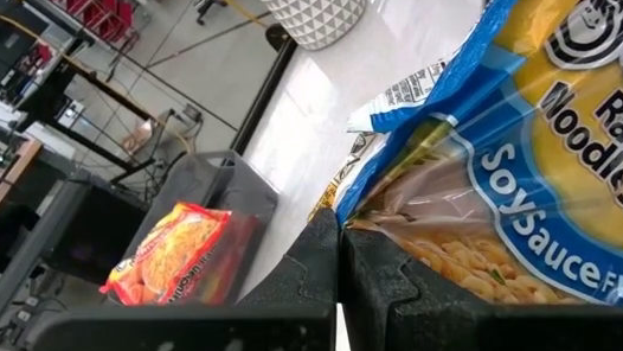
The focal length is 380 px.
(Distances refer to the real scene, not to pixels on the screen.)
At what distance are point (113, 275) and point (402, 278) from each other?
437mm

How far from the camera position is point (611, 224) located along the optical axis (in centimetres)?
12.5

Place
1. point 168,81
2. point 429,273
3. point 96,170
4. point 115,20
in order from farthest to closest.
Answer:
1. point 115,20
2. point 168,81
3. point 96,170
4. point 429,273

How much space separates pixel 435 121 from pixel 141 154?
3.31 metres

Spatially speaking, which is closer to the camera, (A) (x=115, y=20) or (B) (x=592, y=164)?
(B) (x=592, y=164)

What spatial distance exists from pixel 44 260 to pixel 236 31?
2.62 metres

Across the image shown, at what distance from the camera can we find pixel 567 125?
0.387 feet

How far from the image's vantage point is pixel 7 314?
7.483 feet

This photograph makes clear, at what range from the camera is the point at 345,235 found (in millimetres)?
88

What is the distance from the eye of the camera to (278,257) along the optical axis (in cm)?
41.5

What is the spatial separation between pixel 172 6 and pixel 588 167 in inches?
226.88

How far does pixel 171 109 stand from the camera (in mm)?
3447

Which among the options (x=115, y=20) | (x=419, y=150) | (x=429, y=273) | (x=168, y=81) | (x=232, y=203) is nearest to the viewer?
(x=429, y=273)

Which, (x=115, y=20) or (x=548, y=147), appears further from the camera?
(x=115, y=20)

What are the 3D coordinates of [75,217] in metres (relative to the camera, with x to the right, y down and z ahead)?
(-1.378, 0.245, 2.196)

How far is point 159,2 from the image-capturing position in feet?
16.73

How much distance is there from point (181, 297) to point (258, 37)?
3.25m

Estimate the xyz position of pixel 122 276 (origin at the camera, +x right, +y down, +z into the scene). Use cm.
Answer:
(-20.2, 10.8, 40.6)

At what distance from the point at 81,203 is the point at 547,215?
2.54 meters

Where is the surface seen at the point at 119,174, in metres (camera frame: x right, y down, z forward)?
(-1.535, -0.006, 3.011)

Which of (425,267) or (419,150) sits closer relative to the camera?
(425,267)

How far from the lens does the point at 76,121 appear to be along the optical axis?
348.5cm

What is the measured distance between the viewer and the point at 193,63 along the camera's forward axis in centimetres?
403.2
